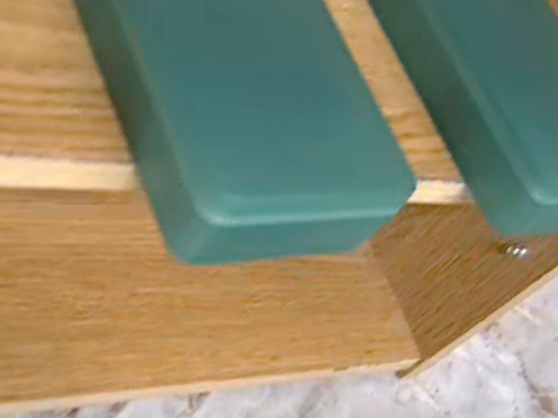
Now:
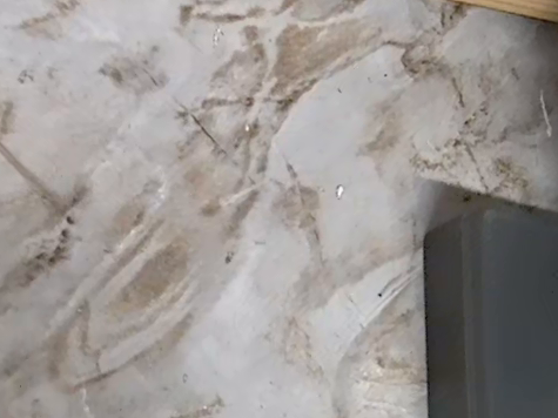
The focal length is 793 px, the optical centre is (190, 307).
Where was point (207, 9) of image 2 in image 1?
out of view
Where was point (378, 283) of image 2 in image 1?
out of view
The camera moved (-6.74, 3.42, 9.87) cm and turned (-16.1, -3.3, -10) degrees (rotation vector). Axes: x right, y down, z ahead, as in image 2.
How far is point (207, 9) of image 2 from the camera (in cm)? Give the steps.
In image 1: out of view, so can't triangulate
Depth by eye ~ 24.2 cm
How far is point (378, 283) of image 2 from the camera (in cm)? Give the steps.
In image 1: out of view, so can't triangulate
Depth by eye ~ 25.3 cm
